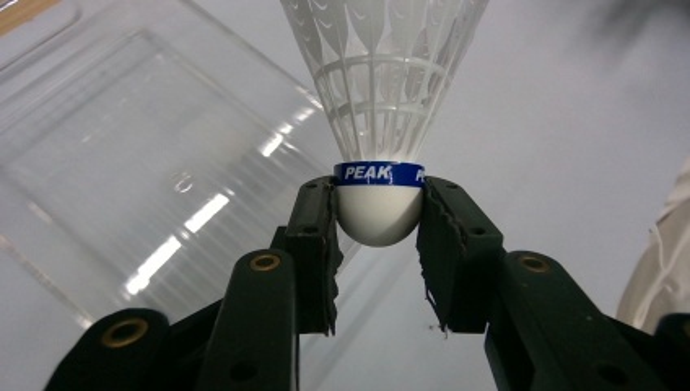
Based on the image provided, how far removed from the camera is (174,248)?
0.784 ft

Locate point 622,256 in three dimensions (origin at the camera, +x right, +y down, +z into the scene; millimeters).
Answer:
(224, 49, 283)

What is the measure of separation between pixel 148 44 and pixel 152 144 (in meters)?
0.09

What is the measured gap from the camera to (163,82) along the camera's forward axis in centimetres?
27.7

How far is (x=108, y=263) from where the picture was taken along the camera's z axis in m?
0.23

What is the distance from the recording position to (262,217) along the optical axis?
25.4 centimetres

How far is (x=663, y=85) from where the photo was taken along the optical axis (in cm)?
34.6

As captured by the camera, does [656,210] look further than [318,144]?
Yes

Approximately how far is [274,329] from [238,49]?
291 millimetres

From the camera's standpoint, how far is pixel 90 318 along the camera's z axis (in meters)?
0.22

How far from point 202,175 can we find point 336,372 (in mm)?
165

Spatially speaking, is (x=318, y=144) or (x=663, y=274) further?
(x=663, y=274)

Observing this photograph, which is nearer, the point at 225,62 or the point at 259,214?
the point at 259,214

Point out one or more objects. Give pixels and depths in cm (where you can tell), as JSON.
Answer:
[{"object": "white shuttlecock", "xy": [383, 105]}, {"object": "tray", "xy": [122, 171], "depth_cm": 25.1}]

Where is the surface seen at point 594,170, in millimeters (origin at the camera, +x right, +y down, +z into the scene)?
(217, -22, 304)

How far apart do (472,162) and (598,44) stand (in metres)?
0.20

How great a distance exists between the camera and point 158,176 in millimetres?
253

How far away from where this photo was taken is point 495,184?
0.29 m
